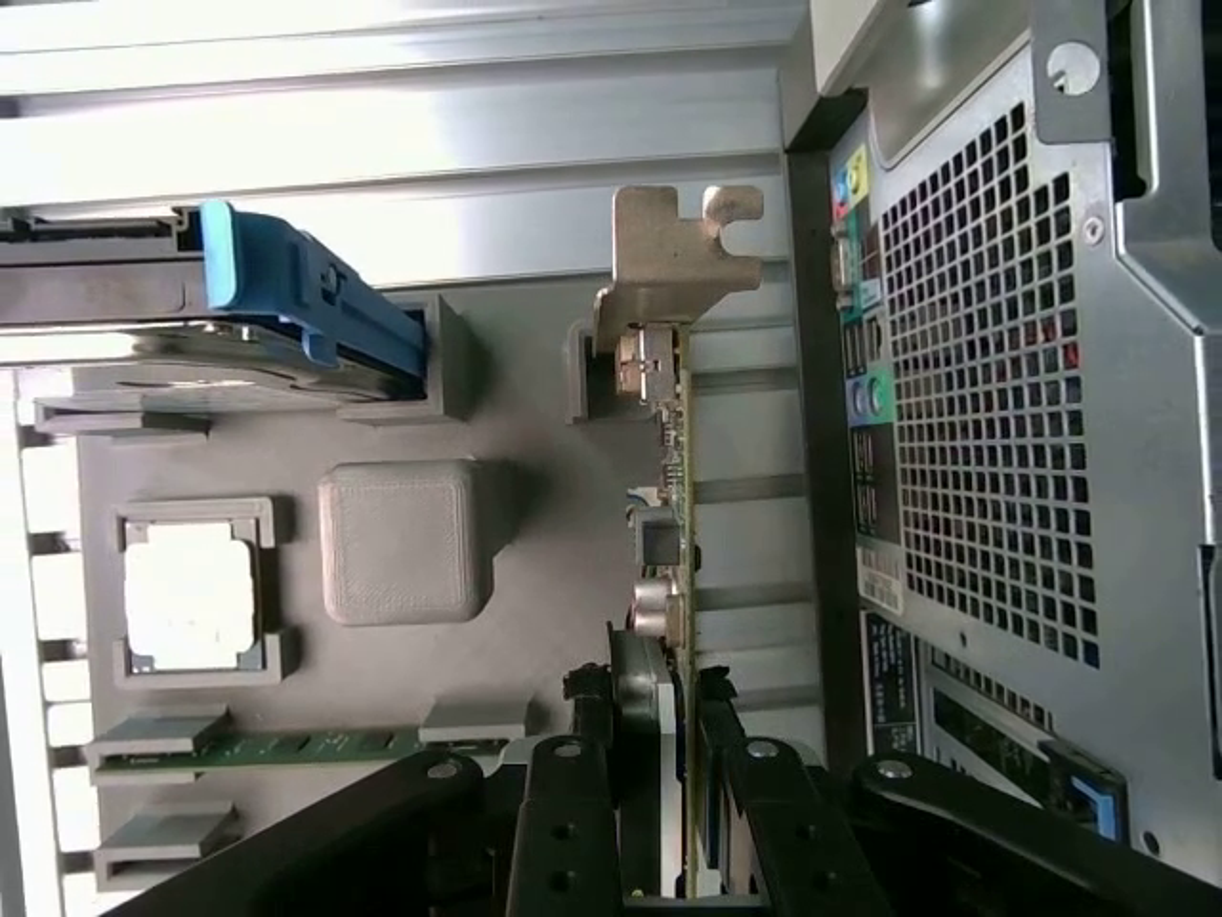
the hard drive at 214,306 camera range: 11.2 cm
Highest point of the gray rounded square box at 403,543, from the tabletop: 14.3 cm
